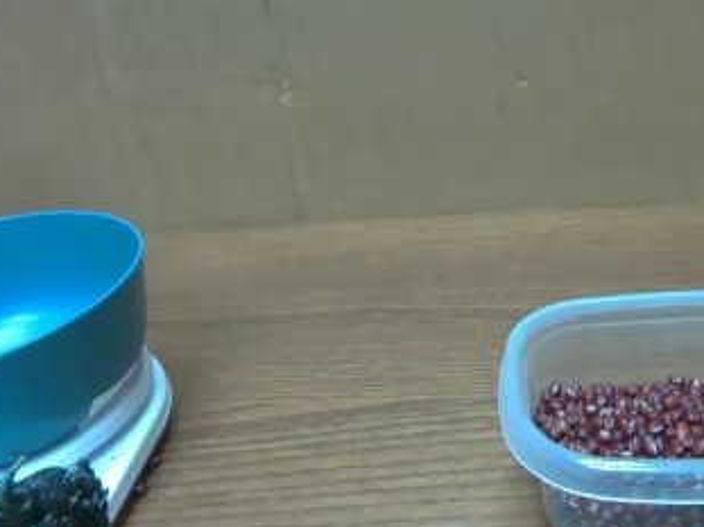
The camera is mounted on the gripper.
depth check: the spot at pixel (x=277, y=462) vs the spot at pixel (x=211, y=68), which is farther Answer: the spot at pixel (x=211, y=68)
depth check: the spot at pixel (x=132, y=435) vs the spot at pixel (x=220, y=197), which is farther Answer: the spot at pixel (x=220, y=197)
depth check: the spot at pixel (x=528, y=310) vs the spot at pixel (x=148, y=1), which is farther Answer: the spot at pixel (x=148, y=1)
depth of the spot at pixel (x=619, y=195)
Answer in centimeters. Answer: 59.4cm
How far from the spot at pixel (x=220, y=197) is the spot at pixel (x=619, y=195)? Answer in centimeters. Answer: 34.3cm
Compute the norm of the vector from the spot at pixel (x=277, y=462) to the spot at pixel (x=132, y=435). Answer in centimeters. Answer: 7.2cm
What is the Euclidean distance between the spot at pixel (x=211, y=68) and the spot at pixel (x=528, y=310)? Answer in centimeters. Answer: 32.5cm
